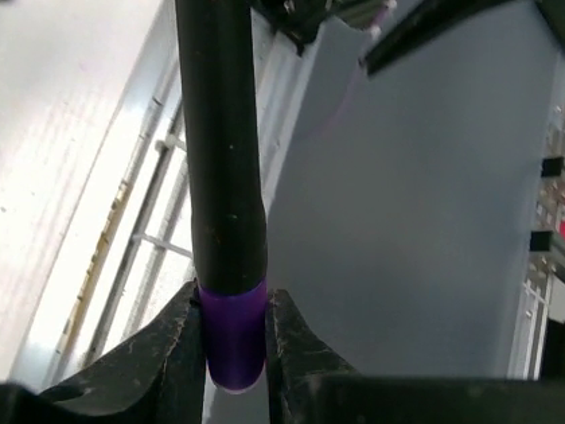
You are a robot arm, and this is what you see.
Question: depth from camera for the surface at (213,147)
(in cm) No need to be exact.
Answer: Close to 10 centimeters.

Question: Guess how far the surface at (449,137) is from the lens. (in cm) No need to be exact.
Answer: Depth: 59 centimeters.

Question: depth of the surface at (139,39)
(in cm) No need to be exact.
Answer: The camera is 34 centimeters from the surface at (139,39).

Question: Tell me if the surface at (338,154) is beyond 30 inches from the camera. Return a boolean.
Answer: False

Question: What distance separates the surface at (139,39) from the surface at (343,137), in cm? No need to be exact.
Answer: Straight line: 20 centimeters.

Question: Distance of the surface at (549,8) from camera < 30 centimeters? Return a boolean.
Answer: False

